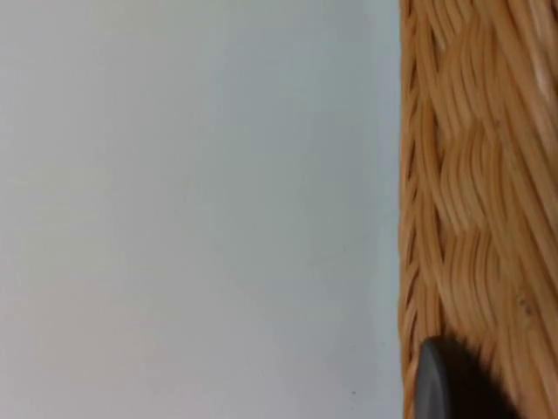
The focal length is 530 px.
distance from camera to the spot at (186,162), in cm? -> 27.8
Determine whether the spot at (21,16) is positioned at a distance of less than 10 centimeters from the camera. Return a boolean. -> false
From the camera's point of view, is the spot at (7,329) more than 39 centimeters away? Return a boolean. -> false
